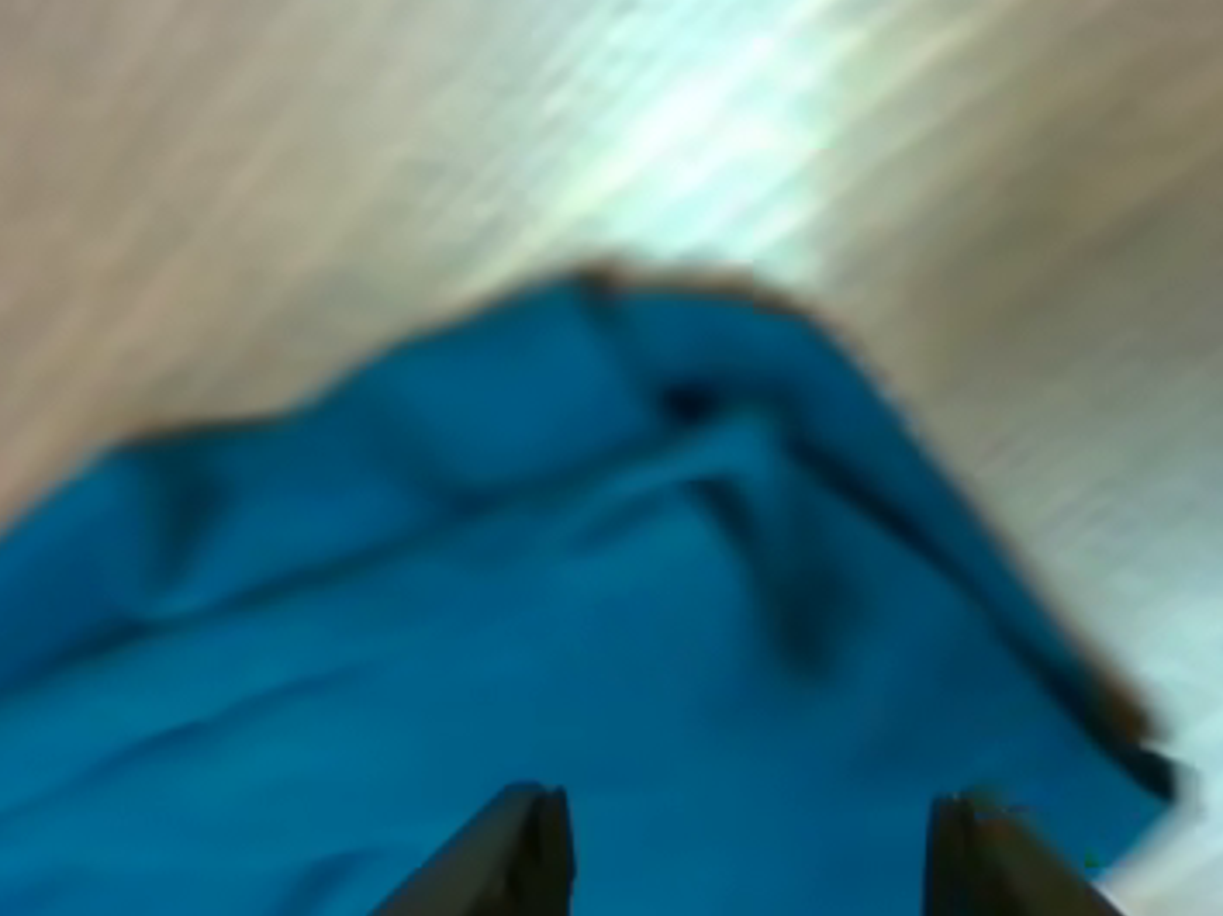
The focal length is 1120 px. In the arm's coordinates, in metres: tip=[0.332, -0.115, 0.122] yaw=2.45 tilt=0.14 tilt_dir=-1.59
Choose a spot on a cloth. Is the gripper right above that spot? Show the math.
Cloth: pixel (595, 561)
Going straight down, the gripper lands at: (804, 406)
Gap right in the picture ≈ -0.040 m
Gap up in the picture ≈ -0.029 m
Picture right, in the arm's axes = (cos(yaw), sin(yaw)) = (cos(2.45), sin(2.45)) = (-0.770, 0.638)
Picture up, in the arm's axes = (-sin(yaw), cos(yaw)) = (-0.638, -0.770)
Move = gap right * picture right + gap up * picture up = -0.040 * (-0.770, 0.638) + (-0.029) * (-0.638, -0.770) = (0.049, -0.003) m
Goal = tip + move = (0.332, -0.115) + (0.049, -0.003) = (0.381, -0.118) m
Distance to move = sqrt(0.049^2 + (-0.003)^2) = 0.049 m
Lined up (within 0.02 m)? 0.049 >= 0.02, so no
